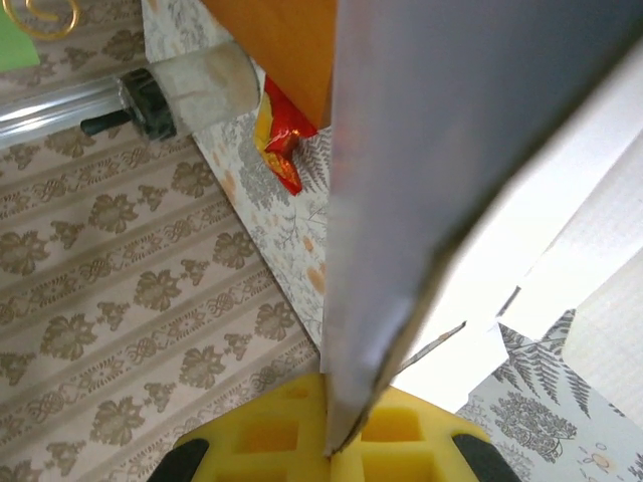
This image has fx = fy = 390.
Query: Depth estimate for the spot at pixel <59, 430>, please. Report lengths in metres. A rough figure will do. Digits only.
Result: 0.53
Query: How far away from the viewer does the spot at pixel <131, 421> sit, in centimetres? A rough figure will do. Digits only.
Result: 56
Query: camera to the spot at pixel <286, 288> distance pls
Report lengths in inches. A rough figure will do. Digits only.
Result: 23
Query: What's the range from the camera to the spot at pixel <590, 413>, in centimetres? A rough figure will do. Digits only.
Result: 23
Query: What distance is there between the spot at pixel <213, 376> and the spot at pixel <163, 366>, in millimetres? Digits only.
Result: 78
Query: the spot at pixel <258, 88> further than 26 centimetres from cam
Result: yep
